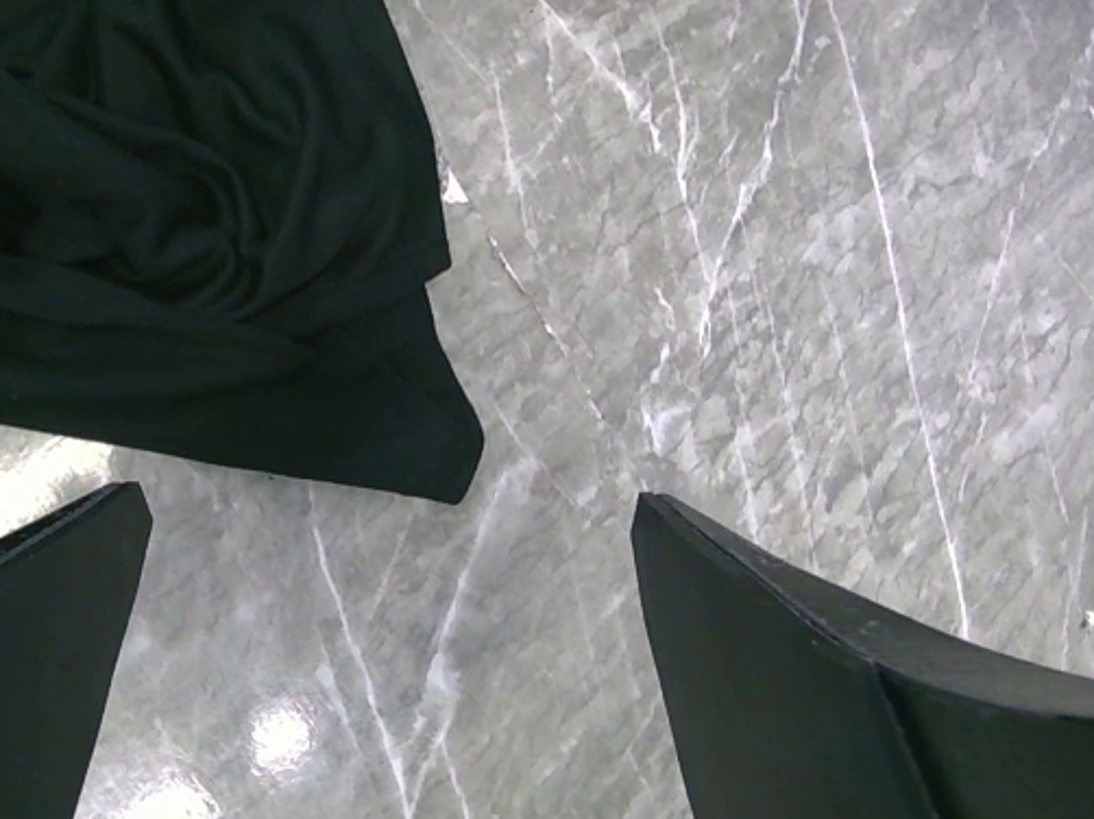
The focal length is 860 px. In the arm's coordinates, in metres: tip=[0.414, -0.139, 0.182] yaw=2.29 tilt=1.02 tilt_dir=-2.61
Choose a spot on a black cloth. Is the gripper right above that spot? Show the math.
Black cloth: pixel (83, 144)
Going straight down, the gripper lands at: (275, 504)
Offset right in the picture: about -0.065 m
Offset up in the picture: about 0.105 m
Picture right, in the arm's axes = (cos(yaw), sin(yaw)) = (cos(2.29), sin(2.29)) = (-0.659, 0.752)
Picture up, in the arm's axes = (-sin(yaw), cos(yaw)) = (-0.752, -0.659)
Move = offset right * picture right + offset up * picture up = -0.065 * (-0.659, 0.752) + 0.105 * (-0.752, -0.659) = (-0.036, -0.118) m
New position = tip + move = (0.414, -0.139) + (-0.036, -0.118) = (0.378, -0.257) m
Distance to move = sqrt((-0.036)^2 + (-0.118)^2) = 0.123 m
Lined up (within 0.02 m)? 0.123 >= 0.02, so no
